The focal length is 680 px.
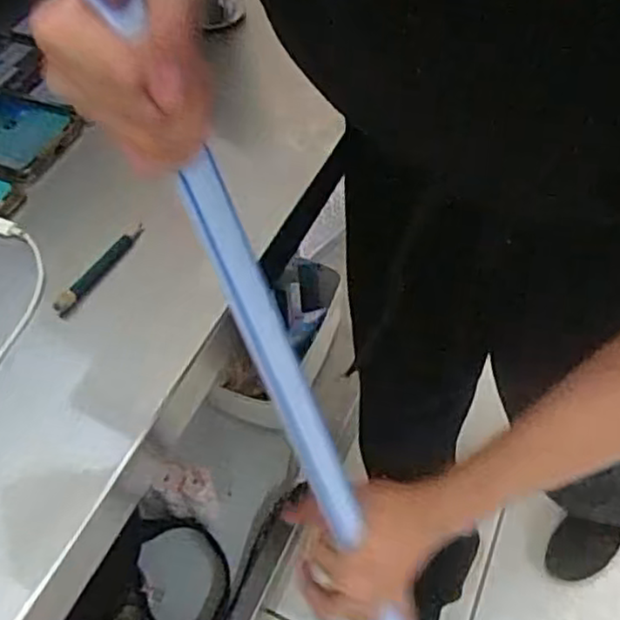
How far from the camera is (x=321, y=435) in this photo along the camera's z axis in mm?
416

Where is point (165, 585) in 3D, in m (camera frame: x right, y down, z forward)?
(-0.190, 0.359, 0.969)

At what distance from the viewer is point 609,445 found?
1.206 ft

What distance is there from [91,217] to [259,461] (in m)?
0.617

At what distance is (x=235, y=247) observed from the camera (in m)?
0.331

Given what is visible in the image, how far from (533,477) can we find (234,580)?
2.243 feet

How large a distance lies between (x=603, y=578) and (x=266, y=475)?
55.6 centimetres

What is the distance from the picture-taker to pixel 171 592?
3.181ft

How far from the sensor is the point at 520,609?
1098 mm

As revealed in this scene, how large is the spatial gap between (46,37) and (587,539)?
1123 millimetres

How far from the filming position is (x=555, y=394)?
392mm

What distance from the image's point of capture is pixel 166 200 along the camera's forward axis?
525 mm

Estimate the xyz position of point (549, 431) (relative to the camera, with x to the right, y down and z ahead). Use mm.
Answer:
(135, 66, 389)

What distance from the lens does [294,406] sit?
1.304ft

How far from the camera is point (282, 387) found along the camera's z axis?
0.386 metres

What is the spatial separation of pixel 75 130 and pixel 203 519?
62.1 centimetres

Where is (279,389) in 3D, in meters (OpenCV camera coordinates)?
(-0.017, 0.042, 0.388)
